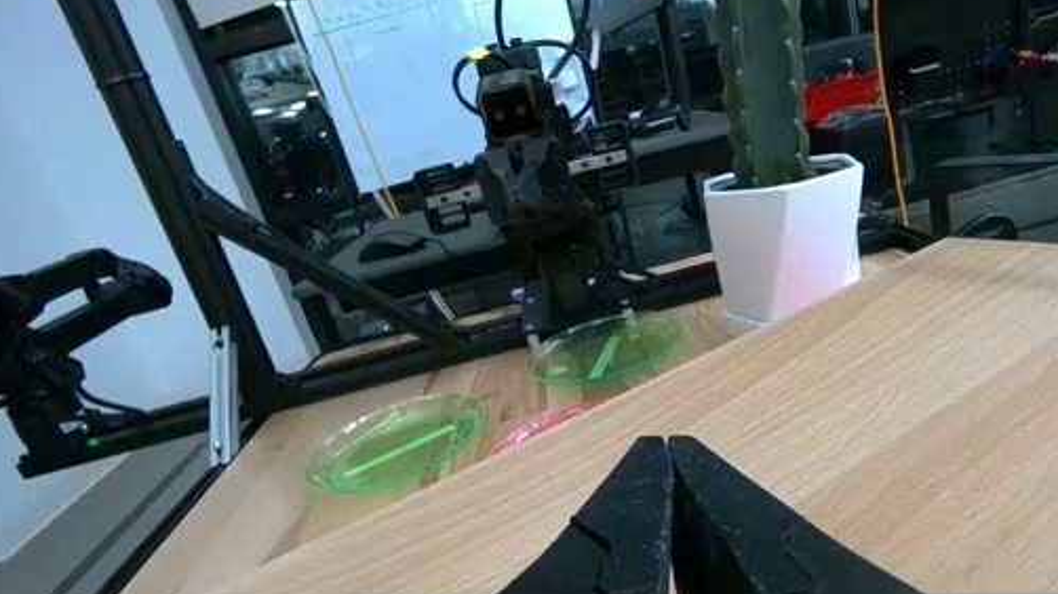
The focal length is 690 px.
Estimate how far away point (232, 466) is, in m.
0.66
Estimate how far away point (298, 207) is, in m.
3.66
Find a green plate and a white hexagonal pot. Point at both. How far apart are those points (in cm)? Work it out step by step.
Green plate: at (393, 447), depth ≈ 60.3 cm
White hexagonal pot: at (782, 228), depth ≈ 55.6 cm
Offset in the image plane ≈ 37.9 cm
Depth offset = 60.3 - 55.6 = 4.7 cm
Straight-line distance = √(offset in the image plane² + depth offset²) = √(37.9² + 4.7²) = 38.2 cm
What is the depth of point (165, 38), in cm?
333.4
